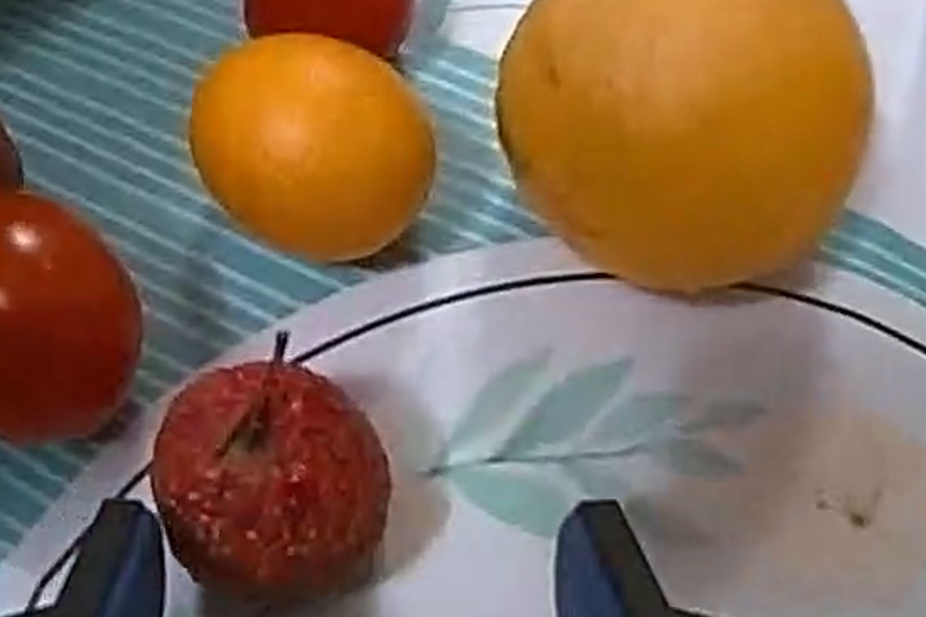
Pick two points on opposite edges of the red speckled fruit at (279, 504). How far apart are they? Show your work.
Real size ≈ 3.0 cm
Opposite edges: (218, 368), (321, 595)
Size in the image = √((321 - 218)² + (595 - 368)²) = 249 px
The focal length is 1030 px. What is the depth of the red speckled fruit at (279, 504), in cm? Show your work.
Depth = focal length × real size / size in the image = 1030 × 3.0 / 249 = 12.4 cm
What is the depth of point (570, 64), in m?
0.124
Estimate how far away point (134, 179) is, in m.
0.165
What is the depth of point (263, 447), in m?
0.118
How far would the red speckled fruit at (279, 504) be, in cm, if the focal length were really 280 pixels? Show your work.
Depth = focal length × real size / size in the image = 280 × 3.0 / 249 = 3.4 cm
